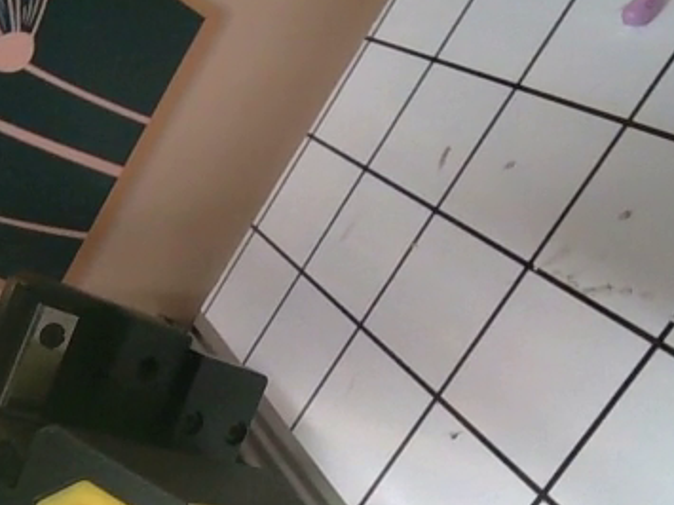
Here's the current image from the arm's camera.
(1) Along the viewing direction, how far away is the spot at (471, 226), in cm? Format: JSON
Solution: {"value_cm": 52.0}
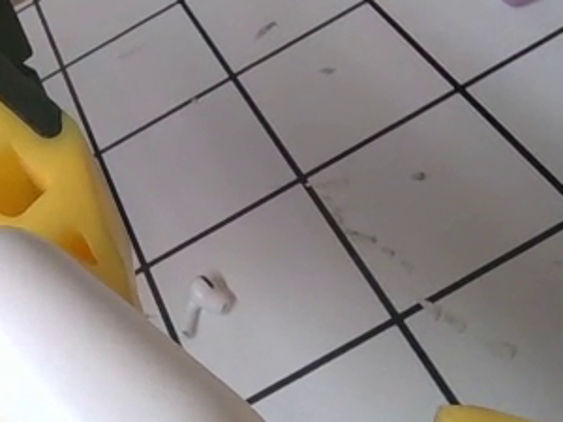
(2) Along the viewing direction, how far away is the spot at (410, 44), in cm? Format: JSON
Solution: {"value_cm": 44.8}
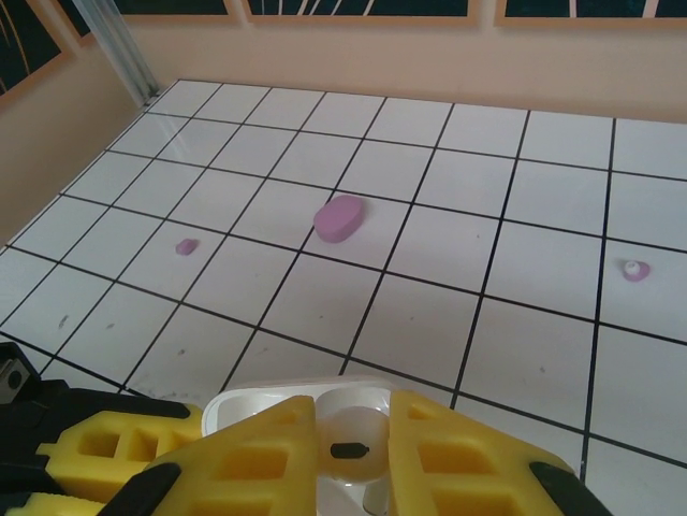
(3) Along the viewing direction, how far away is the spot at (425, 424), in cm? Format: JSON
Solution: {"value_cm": 7.5}
